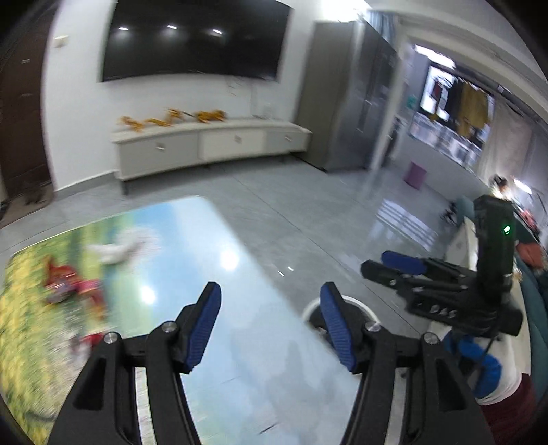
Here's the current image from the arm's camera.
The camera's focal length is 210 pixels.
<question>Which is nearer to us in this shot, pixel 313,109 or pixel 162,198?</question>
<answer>Looks like pixel 162,198.</answer>
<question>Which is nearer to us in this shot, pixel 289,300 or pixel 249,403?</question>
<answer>Looks like pixel 249,403.</answer>
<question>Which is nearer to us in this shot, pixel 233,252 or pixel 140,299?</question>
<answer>Looks like pixel 140,299.</answer>
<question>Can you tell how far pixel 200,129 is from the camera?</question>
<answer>Depth: 1320 millimeters.</answer>
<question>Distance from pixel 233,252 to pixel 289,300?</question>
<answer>563 millimeters or so.</answer>
